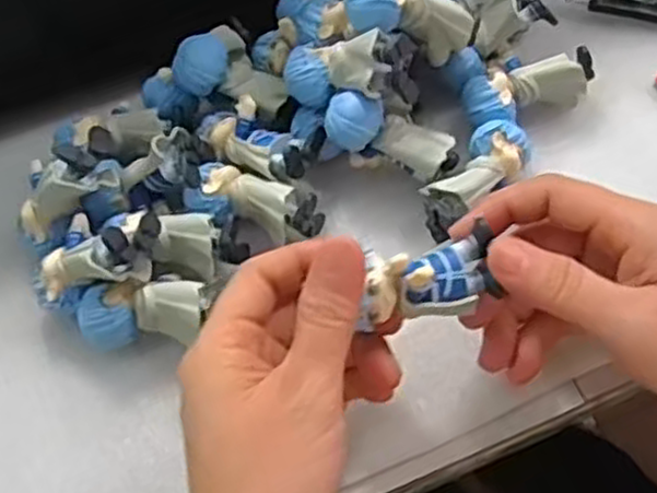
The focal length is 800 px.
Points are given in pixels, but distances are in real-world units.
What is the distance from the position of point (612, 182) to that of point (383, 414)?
15.2 cm

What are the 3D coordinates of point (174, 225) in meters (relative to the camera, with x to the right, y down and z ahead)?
(-0.065, -0.010, 0.350)

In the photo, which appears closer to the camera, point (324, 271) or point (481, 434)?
point (324, 271)

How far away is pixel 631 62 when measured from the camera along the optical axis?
0.384 meters

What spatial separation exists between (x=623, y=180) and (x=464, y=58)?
3.72 inches

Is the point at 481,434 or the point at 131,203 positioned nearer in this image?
the point at 481,434

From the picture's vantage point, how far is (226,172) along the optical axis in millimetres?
359

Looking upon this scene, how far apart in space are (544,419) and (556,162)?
0.403 ft

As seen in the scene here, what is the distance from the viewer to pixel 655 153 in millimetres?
367

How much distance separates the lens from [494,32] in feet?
1.220

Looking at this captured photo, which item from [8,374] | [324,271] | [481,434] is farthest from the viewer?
[8,374]

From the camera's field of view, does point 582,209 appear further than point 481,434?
No

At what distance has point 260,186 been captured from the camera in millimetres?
349

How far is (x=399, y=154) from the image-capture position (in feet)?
1.169

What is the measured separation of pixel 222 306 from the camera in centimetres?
28.6

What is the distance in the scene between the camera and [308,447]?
25.4cm

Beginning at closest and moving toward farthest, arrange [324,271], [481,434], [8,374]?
[324,271]
[481,434]
[8,374]

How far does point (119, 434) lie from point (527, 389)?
163 millimetres

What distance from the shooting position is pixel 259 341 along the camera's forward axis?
11.18 inches

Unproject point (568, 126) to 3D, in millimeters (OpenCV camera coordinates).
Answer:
(118, -59, 382)

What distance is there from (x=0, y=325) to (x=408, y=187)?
0.624 feet

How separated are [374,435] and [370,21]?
17.0cm

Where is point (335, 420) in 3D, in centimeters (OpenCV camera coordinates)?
(0.3, 5.3, 26.0)
